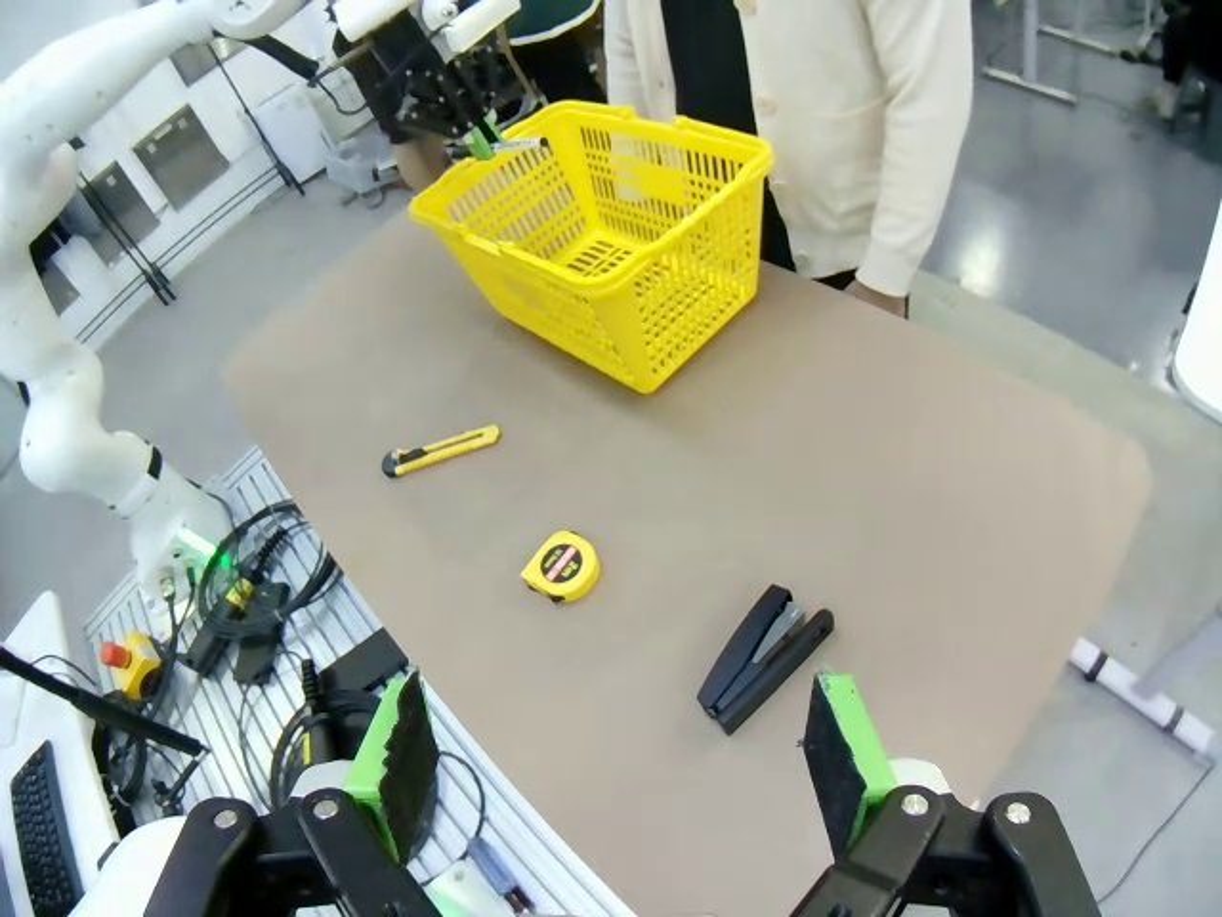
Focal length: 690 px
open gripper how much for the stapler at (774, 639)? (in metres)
About 0.052 metres

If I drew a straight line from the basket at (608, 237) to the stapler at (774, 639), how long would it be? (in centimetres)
About 59.8 centimetres

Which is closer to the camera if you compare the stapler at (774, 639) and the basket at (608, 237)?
The stapler

